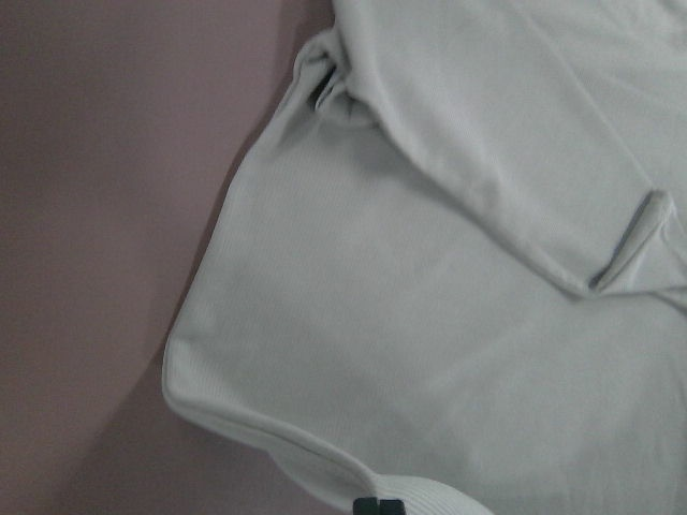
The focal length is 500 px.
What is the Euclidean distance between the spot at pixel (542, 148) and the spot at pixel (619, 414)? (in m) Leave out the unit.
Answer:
0.238
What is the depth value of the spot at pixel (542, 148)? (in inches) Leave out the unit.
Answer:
16.4
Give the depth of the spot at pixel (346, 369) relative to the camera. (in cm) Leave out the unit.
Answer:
33.2
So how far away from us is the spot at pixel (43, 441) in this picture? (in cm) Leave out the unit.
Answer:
26.7
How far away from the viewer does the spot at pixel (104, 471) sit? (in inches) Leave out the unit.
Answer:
10.9
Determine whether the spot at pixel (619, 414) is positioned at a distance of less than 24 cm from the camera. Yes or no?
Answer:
No
